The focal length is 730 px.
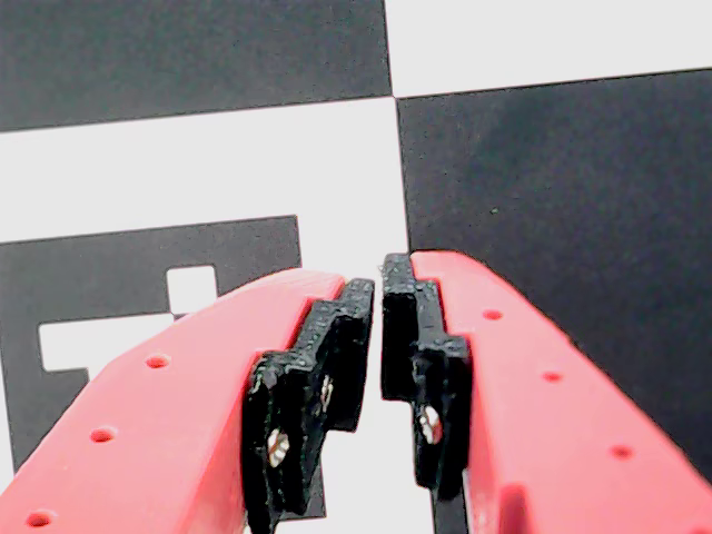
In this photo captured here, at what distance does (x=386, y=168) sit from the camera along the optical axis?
0.372ft

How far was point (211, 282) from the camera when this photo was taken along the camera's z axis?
115 mm

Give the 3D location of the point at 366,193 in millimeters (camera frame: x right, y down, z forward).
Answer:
(-2, -11, 114)

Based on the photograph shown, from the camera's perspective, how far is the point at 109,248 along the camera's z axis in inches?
4.53

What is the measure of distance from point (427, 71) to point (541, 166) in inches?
0.90

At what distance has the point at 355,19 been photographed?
4.42 inches

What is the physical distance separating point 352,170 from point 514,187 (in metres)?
0.025

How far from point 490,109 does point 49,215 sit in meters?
0.072

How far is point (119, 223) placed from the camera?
0.115 meters

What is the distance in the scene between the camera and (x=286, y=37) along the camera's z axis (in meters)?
0.113

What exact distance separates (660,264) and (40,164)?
10.1 cm

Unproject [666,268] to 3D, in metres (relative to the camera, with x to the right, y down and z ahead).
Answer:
(0.045, 0.001, 0.115)

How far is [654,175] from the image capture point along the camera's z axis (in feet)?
0.372

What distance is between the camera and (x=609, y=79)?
0.369ft

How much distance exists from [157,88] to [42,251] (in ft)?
0.106

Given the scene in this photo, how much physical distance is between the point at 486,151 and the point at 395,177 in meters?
0.015

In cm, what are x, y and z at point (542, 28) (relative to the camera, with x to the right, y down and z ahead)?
(2.5, -3.7, 11.2)

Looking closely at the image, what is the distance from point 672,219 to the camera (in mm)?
114
